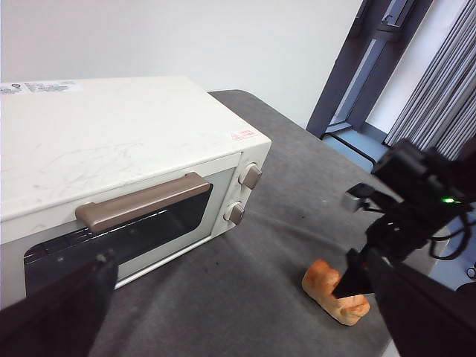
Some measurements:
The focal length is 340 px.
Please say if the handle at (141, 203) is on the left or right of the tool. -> left
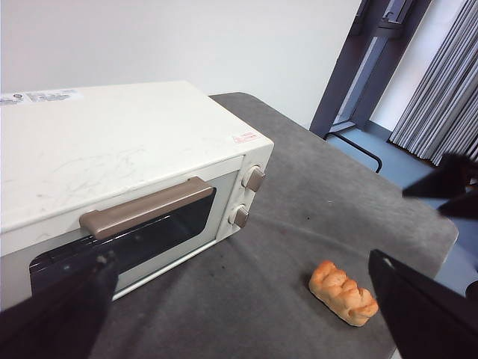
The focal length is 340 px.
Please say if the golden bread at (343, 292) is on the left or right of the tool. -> right
